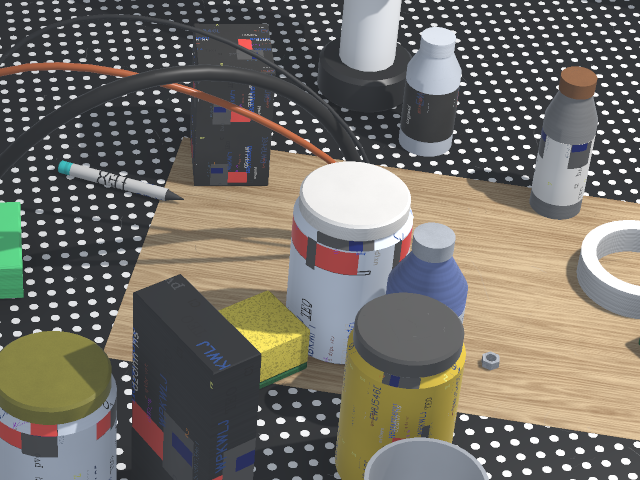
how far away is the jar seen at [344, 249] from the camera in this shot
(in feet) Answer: 4 ft
